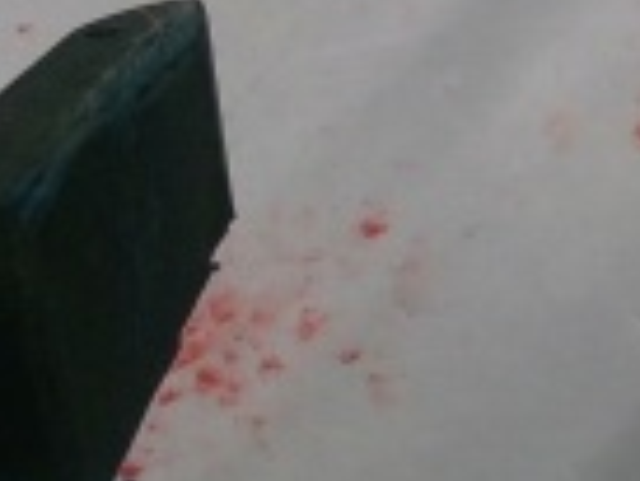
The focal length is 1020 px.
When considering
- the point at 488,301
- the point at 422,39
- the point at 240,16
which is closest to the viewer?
the point at 488,301

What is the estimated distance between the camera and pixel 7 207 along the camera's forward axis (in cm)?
7.6

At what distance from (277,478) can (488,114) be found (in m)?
0.065

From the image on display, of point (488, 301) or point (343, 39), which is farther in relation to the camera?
point (343, 39)

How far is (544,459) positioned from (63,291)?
79 millimetres

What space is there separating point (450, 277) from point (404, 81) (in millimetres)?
39

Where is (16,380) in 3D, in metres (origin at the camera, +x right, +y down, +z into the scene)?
(-0.021, 0.010, 0.081)

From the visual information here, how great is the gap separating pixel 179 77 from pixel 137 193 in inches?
0.57

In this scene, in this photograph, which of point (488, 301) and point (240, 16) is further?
point (240, 16)

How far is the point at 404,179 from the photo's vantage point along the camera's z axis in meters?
0.167

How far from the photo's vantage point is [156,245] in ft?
0.322

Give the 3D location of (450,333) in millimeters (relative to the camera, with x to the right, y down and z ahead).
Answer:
(20, 14, 152)

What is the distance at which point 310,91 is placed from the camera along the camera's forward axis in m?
0.184

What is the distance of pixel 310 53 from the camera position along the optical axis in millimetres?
188

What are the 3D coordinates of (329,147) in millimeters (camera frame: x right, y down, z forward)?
(2, -16, 177)

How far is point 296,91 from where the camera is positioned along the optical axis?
18.6 centimetres

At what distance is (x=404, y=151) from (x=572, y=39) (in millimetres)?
34

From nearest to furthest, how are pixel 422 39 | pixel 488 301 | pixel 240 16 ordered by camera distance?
pixel 488 301
pixel 422 39
pixel 240 16

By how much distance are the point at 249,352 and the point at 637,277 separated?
0.203 ft

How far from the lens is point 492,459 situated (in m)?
0.141

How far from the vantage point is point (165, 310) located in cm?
10.1

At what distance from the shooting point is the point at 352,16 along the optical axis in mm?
188
